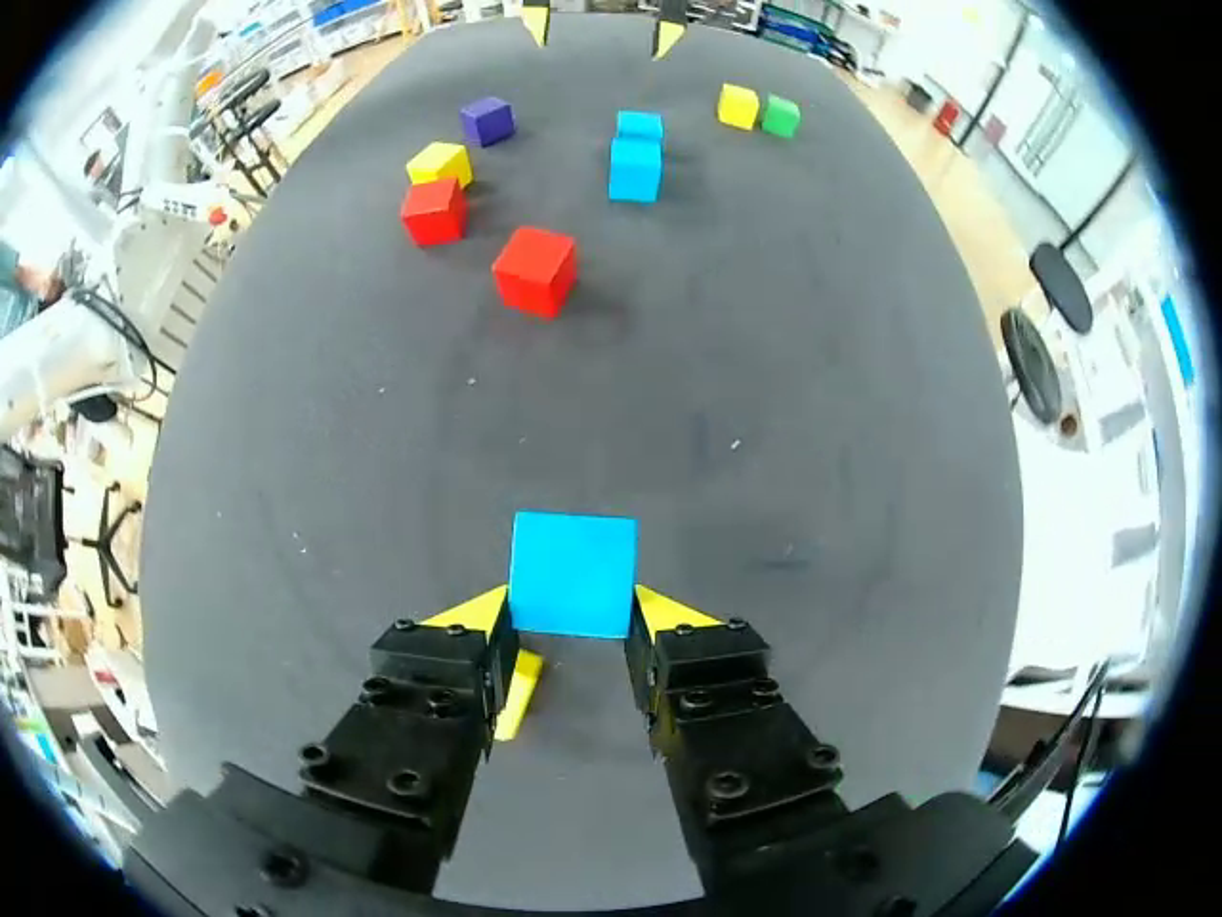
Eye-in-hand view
Q1. If I'm looking through this camera, how far away is the red cube @ (x=434, y=205), in inches?
A1. 7.3 inches.

Q2. Which of these is closer to the viewer: the yellow cube @ (x=443, y=161) or the blue cube @ (x=569, y=562)?
A2. The blue cube.

Q3. Could you tell me the width of the blue cube @ (x=569, y=562), in inches?
A3. 1.1 inches.

